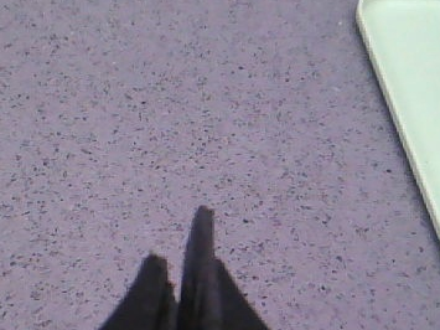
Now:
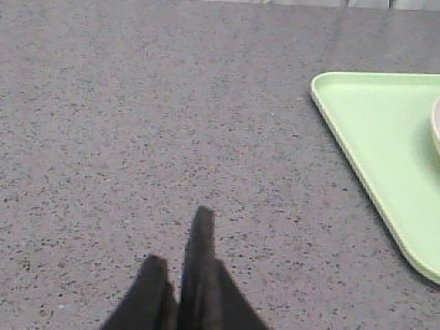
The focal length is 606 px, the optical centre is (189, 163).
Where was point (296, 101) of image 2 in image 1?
[337, 25]
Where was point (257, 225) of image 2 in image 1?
[276, 229]
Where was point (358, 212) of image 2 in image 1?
[403, 207]
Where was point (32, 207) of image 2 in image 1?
[0, 206]
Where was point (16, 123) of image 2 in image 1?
out of view
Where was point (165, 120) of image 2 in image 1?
[169, 61]
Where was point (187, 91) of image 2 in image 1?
[199, 11]
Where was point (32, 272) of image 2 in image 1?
out of view
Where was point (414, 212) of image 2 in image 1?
out of view
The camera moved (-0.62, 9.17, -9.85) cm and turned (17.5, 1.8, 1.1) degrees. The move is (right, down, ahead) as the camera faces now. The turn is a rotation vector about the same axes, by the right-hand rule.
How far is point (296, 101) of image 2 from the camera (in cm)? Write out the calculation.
Match in image 1: (337, 25)
Lens distortion: small
With the camera's turn undone = (337, 25) rotated by (-17.5, -1.8, -1.1) degrees = (313, 210)
Parallax in y = 210 − 101 = 109 px
Pixels from centre = 210 − 163 = 47 px
Depth = (focal length × move down − pixels from centre × move ahead) / parallax = (606 × 9.17 − 47 × (-9.85)) / 109 = (5557.02 − (-462.95)) / 109 = 6019.97 / 109 = 55.2 cm
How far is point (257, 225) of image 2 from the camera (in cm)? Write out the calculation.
Match in image 1: (276, 229)
Lens distortion: small
With the camera's turn undone = (276, 229) rotated by (-17.5, -1.8, -1.1) degrees = (266, 427)
Parallax in y = 427 − 225 = 202 px
Pixels from centre = 427 − 163 = 264 px
Depth = (focal length × move down − pixels from centre × move ahead) / parallax = (606 × 9.17 − 264 × (-9.85)) / 202 = (5557.02 − (-2600.4)) / 202 = 8157.42 / 202 = 40.4 cm
